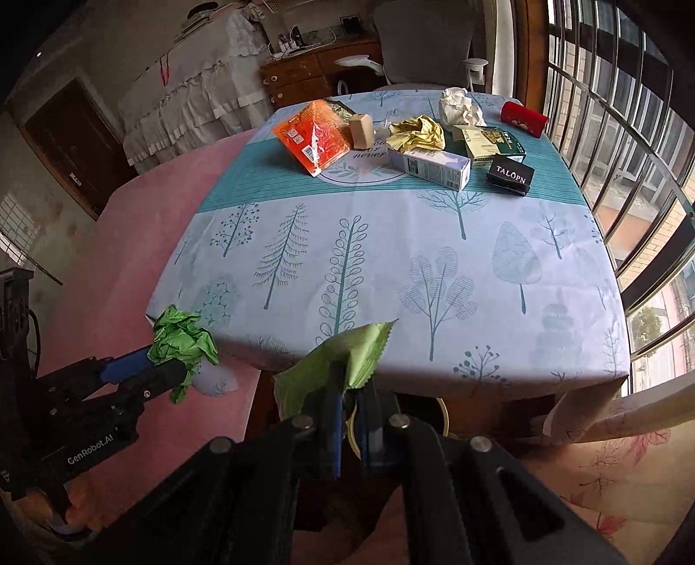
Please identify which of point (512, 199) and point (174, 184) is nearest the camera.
Should be point (512, 199).
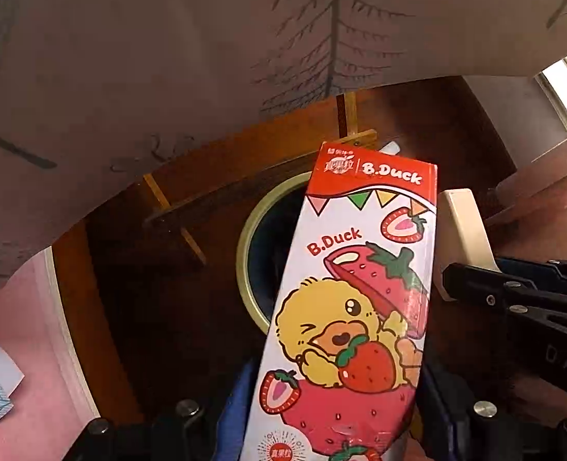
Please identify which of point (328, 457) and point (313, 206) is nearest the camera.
Should be point (328, 457).
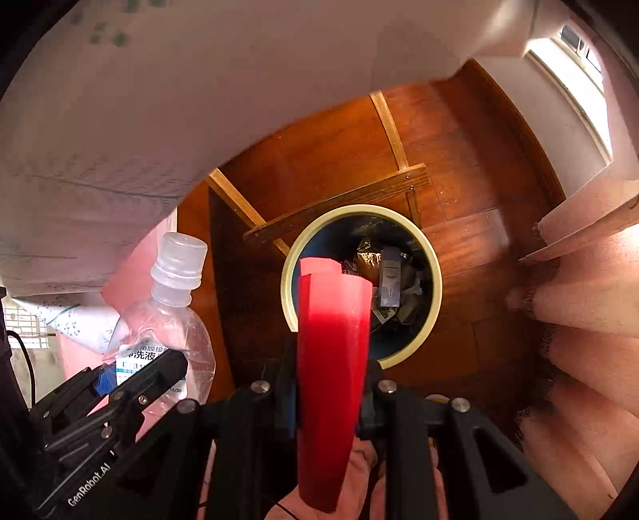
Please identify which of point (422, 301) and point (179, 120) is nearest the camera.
Should be point (179, 120).
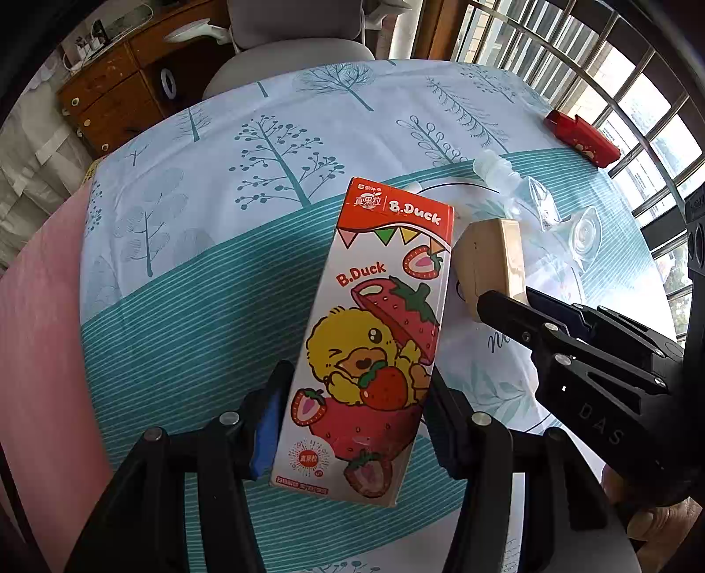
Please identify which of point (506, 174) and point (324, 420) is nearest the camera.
Should be point (324, 420).
